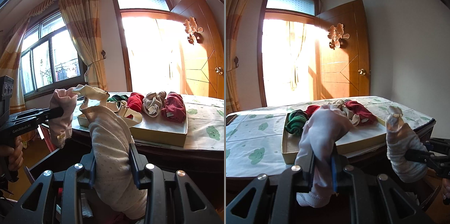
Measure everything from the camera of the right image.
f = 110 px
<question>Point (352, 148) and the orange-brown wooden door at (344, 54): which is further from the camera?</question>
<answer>the orange-brown wooden door at (344, 54)</answer>
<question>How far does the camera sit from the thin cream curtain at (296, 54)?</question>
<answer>about 2.64 meters</answer>
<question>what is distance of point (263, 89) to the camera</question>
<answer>about 1.00 meters</answer>
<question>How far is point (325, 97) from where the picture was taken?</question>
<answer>about 1.48 meters</answer>
